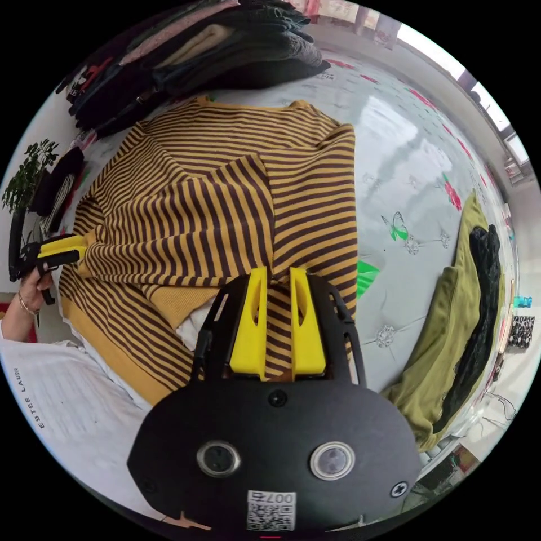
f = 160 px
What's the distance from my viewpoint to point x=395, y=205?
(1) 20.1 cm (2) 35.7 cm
1
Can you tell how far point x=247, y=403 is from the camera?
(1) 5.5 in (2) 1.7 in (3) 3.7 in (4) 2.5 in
2
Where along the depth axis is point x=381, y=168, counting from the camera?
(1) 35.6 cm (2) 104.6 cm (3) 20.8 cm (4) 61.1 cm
3
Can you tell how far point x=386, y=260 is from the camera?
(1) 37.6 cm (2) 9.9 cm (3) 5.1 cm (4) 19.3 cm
4
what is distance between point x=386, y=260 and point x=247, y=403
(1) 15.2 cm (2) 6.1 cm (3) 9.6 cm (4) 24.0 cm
4
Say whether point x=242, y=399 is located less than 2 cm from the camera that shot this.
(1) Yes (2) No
2
